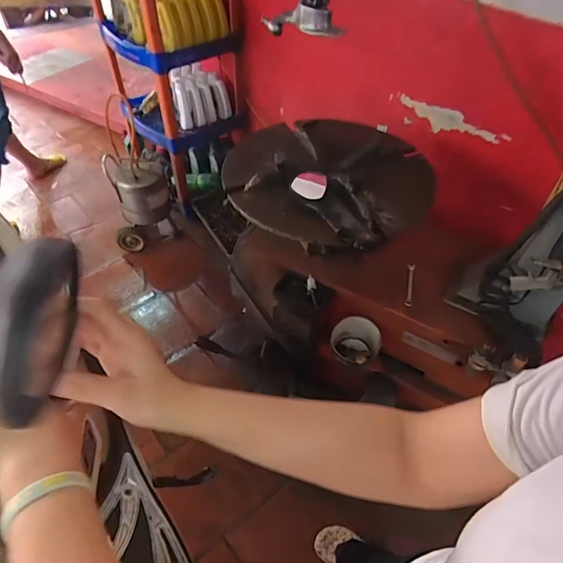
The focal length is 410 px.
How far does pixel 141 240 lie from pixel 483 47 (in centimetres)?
149.0

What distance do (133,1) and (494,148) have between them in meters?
1.604

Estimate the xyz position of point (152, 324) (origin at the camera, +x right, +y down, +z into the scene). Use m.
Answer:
(-0.520, 0.176, 1.671)

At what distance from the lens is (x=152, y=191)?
175.9cm

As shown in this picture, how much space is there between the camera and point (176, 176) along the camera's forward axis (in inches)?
81.45

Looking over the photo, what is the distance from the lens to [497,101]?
106.2 cm

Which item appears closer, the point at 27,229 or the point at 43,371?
the point at 43,371

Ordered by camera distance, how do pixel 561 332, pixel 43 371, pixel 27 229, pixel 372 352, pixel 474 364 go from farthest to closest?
pixel 27 229, pixel 561 332, pixel 372 352, pixel 474 364, pixel 43 371

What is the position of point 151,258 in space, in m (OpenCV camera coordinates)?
(-0.615, -0.110, 1.950)

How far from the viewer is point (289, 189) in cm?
95.1

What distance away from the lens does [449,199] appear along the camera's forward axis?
3.979 feet

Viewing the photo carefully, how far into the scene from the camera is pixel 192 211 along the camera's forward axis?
2.054m

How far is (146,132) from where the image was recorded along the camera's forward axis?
1.939 meters

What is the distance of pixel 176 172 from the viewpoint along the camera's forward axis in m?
2.053

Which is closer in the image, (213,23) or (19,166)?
(213,23)

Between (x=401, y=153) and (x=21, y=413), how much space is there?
3.695 feet

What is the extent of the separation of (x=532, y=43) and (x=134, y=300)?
156.2 cm

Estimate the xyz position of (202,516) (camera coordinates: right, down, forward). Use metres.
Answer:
(-0.215, 0.642, 1.130)

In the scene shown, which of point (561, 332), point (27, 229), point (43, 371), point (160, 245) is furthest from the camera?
point (27, 229)

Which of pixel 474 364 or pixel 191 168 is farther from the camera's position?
pixel 191 168

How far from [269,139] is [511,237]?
0.807 metres

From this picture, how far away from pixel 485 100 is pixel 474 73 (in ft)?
0.268

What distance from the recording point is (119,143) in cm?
258.3
